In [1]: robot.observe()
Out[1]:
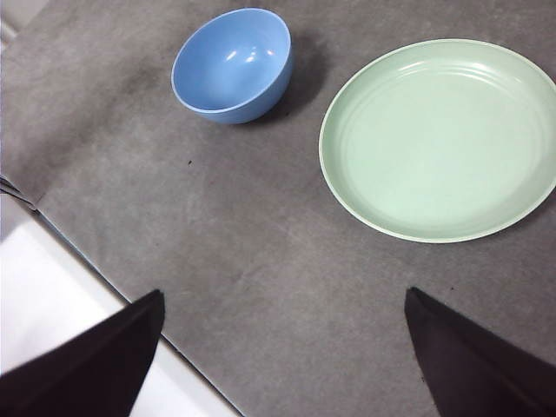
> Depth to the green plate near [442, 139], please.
Around 13.9 inches.
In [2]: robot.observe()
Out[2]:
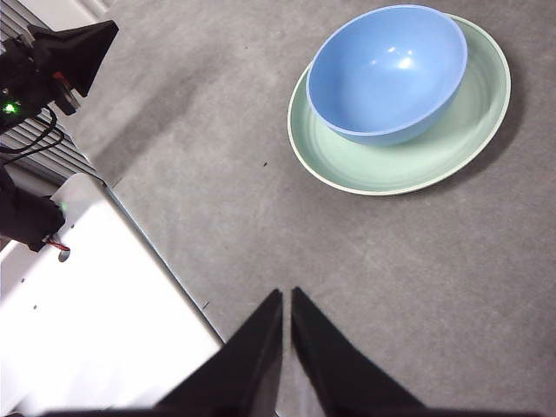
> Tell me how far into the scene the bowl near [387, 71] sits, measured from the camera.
Around 15.5 inches.
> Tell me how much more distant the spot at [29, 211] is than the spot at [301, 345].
Around 15.1 inches.
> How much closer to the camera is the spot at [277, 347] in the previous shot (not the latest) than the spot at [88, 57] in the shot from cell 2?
2.9 inches.
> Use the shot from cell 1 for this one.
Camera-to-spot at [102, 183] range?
Around 18.7 inches.
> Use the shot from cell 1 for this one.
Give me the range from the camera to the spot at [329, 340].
Around 12.6 inches.
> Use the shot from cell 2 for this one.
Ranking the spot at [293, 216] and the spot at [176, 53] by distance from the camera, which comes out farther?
The spot at [176, 53].
